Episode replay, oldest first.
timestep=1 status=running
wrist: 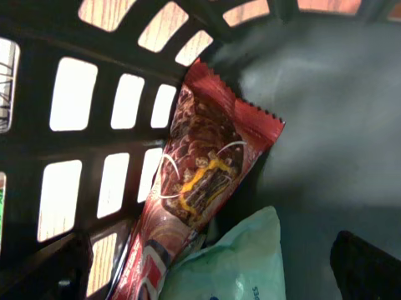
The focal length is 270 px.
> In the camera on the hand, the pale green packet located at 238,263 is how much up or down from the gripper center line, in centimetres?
3 centimetres down
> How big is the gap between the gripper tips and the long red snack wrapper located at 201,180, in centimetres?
about 4 centimetres
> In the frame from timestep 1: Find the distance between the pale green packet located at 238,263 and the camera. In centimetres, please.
about 12 centimetres
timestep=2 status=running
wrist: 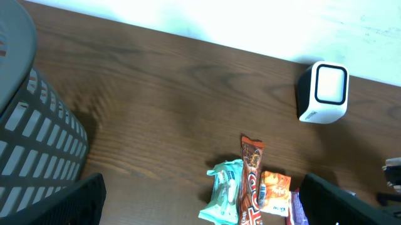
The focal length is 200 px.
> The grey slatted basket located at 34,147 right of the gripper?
no
